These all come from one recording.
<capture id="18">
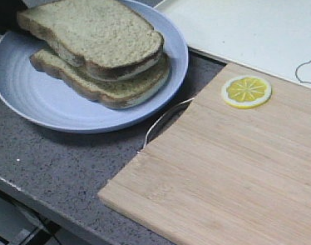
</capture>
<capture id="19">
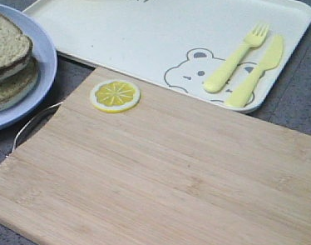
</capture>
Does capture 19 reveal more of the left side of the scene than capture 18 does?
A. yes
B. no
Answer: B. no
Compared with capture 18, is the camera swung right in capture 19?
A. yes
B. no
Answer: A. yes
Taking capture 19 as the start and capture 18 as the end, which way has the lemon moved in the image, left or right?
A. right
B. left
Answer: A. right
